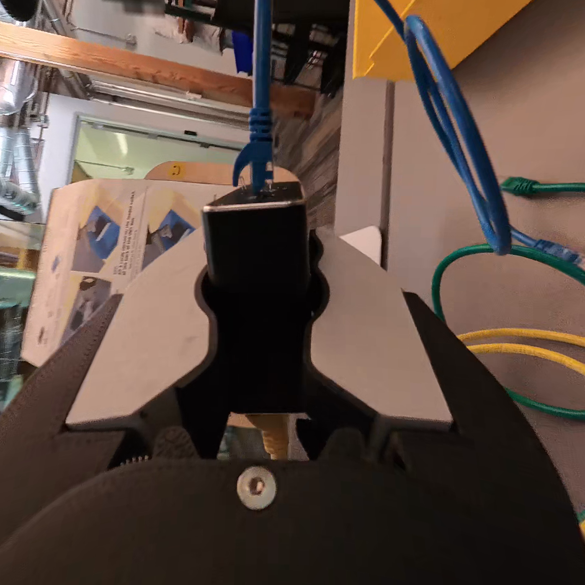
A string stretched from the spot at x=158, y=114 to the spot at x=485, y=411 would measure 462 cm.
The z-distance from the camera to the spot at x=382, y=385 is 7 cm.
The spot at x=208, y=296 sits 10 cm from the camera.
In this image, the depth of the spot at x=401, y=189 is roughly 44 cm.
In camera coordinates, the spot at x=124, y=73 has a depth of 245 cm.
